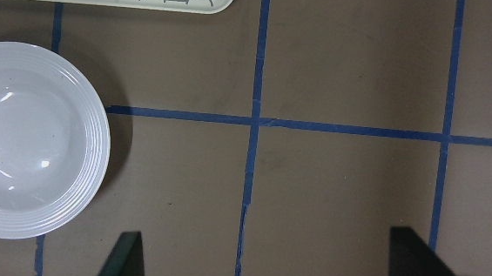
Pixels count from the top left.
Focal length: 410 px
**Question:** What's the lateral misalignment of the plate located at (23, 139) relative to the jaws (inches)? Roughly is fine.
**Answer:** left 10

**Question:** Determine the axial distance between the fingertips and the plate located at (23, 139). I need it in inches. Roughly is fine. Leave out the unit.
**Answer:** 12

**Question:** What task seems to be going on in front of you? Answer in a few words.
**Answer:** Unclear; perhaps handling dishes

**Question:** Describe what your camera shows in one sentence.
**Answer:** A round white dish sits at the left of a brown surface marked with a grid of blue lines, with part of another pale item at the top edge and dark gripper tips at the bottom.

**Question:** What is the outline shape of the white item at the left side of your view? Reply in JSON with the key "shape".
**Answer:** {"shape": "round"}

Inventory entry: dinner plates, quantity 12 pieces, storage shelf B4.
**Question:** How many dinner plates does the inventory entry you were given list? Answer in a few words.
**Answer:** 12 pieces

